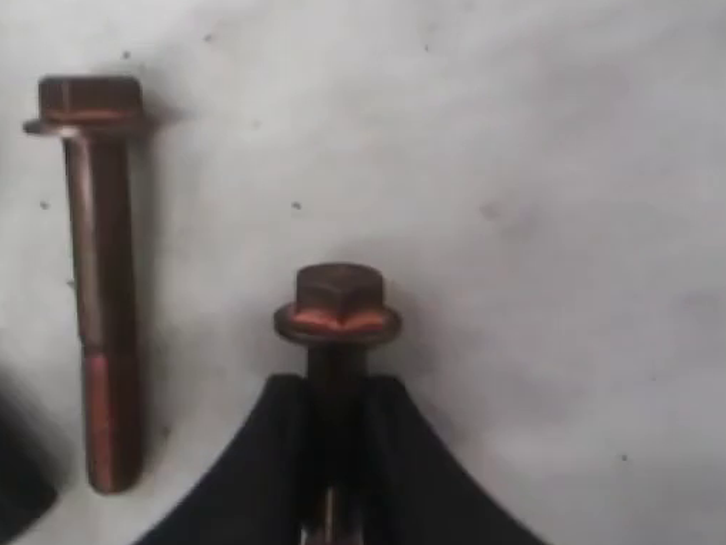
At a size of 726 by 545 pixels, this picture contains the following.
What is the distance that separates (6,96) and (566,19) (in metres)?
0.093

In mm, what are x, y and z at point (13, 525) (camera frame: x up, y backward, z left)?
(-42, -117, 58)

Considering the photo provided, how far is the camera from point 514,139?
0.365 feet

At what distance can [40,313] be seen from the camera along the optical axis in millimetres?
124

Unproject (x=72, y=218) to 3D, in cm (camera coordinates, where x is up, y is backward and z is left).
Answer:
(0.9, -11.1, 4.7)

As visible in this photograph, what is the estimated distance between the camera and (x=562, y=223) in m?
0.113

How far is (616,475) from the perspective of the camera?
0.121 meters

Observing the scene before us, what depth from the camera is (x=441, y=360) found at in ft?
0.391

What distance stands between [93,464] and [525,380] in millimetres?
75

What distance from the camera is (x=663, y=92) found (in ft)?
0.355

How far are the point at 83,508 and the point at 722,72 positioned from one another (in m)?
0.130

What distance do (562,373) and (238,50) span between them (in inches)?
2.95

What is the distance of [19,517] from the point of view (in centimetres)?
11.8

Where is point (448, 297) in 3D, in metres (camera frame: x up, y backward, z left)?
(-0.004, -0.117, -0.014)

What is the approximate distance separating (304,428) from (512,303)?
4.0cm

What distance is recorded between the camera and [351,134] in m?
0.113

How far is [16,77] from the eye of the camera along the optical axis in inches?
4.58

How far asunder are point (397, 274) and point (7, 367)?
0.237 feet
